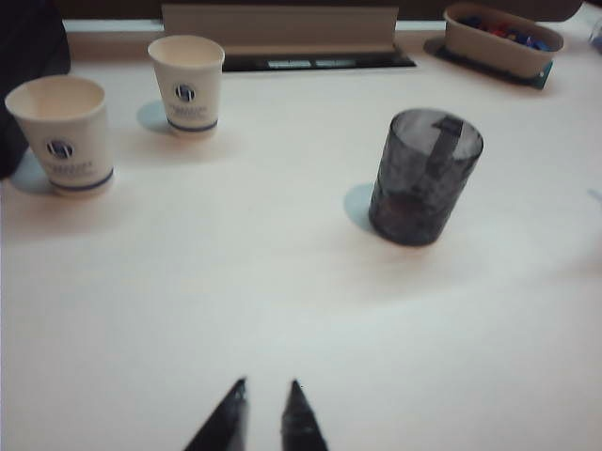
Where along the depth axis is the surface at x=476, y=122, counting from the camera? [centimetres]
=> 57.3
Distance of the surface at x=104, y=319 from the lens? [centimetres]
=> 30.9
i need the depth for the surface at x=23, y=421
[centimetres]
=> 25.5
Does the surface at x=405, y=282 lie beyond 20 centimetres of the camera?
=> Yes
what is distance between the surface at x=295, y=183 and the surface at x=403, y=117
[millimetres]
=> 128
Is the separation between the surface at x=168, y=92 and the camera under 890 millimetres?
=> Yes
